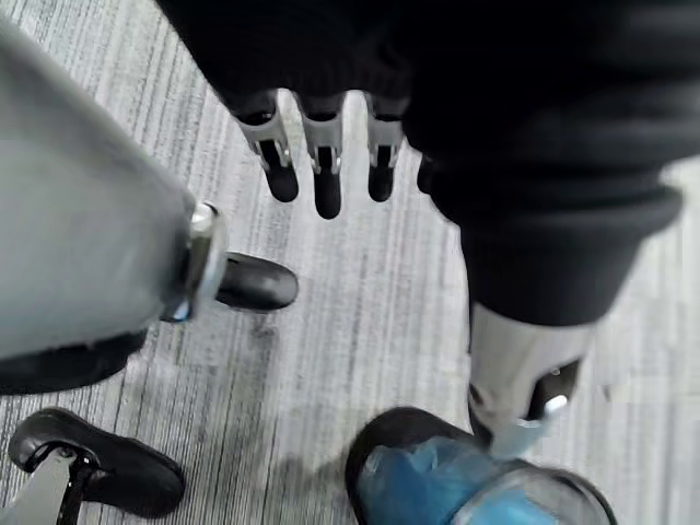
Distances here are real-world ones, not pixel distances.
(1) Calculate the distance from the point at (95, 480) to the point at (95, 163).
Solution: Roughly 16.0 inches.
(2) Depth check: which is nearer the camera, the point at (95, 163) or the point at (338, 442)?
Solution: The point at (95, 163).
(3) Which one's further back, the point at (380, 415) or the point at (95, 480)?
Solution: The point at (380, 415).
(4) Which is at a greater distance from the camera, the point at (308, 41) or the point at (185, 335)?
Solution: The point at (185, 335).
(5) How far does the point at (308, 41) sit from the point at (380, 415)?
Solution: Roughly 18.7 inches.
(6) What's the depth of the point at (57, 271) in this frame?
Solution: Roughly 3.3 inches.
(7) Say how far the point at (338, 442) is from the point at (57, 271).
Solution: Roughly 17.1 inches.
